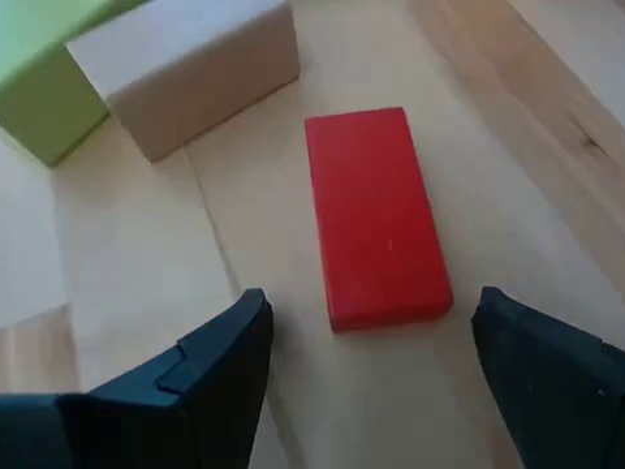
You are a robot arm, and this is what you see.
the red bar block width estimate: 2.9 centimetres
